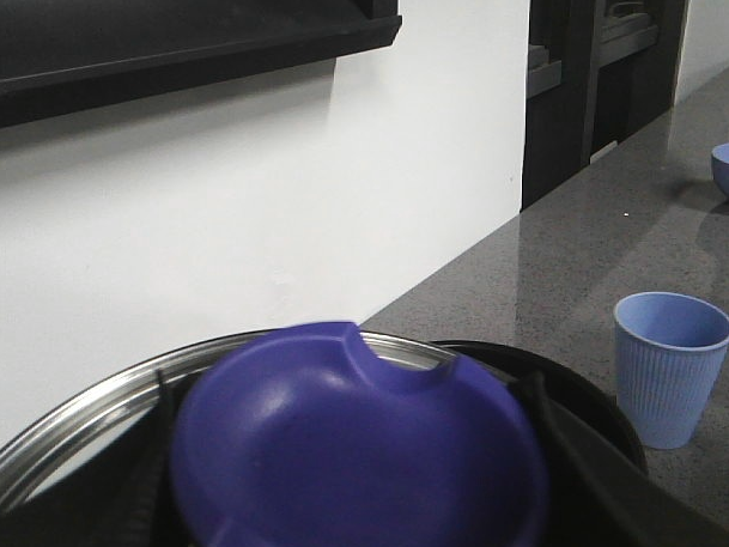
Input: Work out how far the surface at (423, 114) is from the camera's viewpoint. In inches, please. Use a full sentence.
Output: The surface at (423, 114) is at a depth of 25.8 inches.
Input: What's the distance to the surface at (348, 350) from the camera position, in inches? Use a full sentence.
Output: The camera sees the surface at (348, 350) at a depth of 4.0 inches.
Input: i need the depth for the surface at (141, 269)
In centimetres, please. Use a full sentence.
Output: In camera coordinates, the surface at (141, 269) has a depth of 44.1 centimetres.
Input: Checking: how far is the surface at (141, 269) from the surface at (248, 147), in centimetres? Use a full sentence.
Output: The distance of the surface at (141, 269) from the surface at (248, 147) is about 13.0 centimetres.
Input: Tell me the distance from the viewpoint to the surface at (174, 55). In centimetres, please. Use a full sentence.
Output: The surface at (174, 55) sits 33.9 centimetres from the camera.
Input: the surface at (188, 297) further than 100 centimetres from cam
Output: no
